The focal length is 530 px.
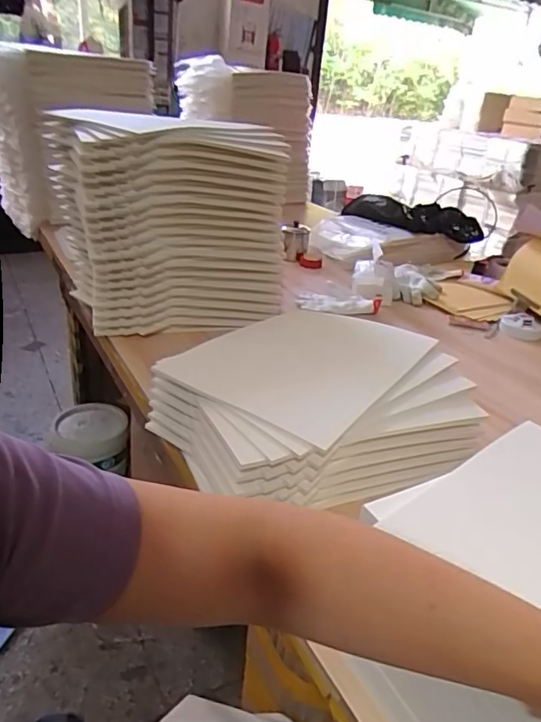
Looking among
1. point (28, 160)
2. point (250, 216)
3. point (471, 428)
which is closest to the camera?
point (471, 428)

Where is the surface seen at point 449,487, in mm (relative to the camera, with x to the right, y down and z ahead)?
(162, 115, 478)

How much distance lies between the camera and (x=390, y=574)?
314mm

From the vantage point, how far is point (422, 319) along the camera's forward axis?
1.340 meters

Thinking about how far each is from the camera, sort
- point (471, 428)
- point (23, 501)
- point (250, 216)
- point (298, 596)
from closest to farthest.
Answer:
point (23, 501)
point (298, 596)
point (471, 428)
point (250, 216)

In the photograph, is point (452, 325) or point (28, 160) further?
point (28, 160)

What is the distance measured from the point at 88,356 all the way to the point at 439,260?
4.330 feet

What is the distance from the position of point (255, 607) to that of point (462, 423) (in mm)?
493

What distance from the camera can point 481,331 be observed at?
4.278 ft

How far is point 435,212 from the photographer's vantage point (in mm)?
2051

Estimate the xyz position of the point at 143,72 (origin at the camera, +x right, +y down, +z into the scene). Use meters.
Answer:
(-0.523, -1.182, 2.162)

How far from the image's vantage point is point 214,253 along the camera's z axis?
1.064m

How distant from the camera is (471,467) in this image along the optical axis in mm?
494

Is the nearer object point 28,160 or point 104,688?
point 104,688

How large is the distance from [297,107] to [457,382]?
1883 millimetres

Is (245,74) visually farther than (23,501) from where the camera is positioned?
Yes

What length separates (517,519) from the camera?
18.96 inches

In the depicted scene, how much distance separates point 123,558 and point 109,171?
2.538ft

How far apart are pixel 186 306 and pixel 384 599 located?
0.857m

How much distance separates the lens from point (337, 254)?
168.1 centimetres

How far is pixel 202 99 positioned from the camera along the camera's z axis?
2.349 metres

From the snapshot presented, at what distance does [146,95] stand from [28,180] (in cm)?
78.8

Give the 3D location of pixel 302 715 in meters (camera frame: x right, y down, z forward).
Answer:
(0.041, 0.454, 0.676)
